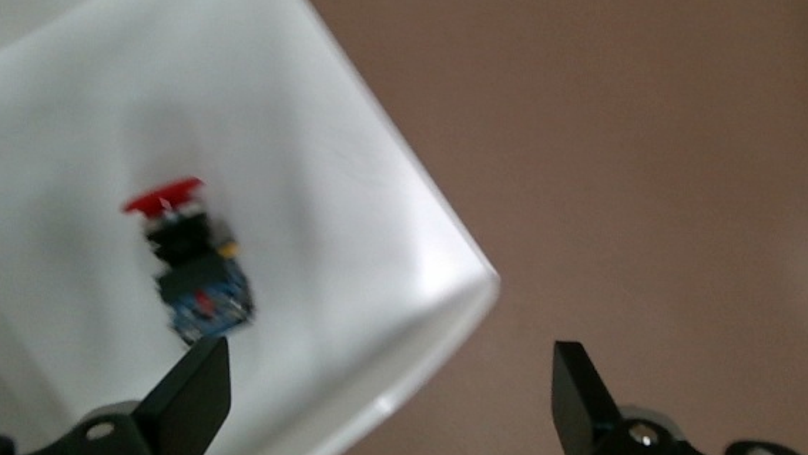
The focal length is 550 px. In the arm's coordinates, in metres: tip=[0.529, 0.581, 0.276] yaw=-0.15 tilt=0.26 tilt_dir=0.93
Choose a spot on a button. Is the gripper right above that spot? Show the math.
Button: at (187, 251)
Going straight down, the gripper lands at: (378, 288)
Offset right in the image ≈ -0.101 m
Offset up in the image ≈ 0.023 m
Image right, in the arm's axes = (cos(yaw), sin(yaw)) = (cos(-0.15), sin(-0.15)) = (0.989, -0.149)
Image up, in the arm's axes = (-sin(yaw), cos(yaw)) = (0.149, 0.989)
Move = offset right · image right + offset up · image up = -0.101 · (0.989, -0.149) + 0.023 · (0.149, 0.989) = (-0.096, 0.038) m
Target = tip + move = (0.529, 0.581) + (-0.096, 0.038) = (0.433, 0.619) m
Length of the move = √((-0.096)² + 0.038²) = 0.103 m
Lined up (within 0.02 m)? 0.103 ≥ 0.02, so no
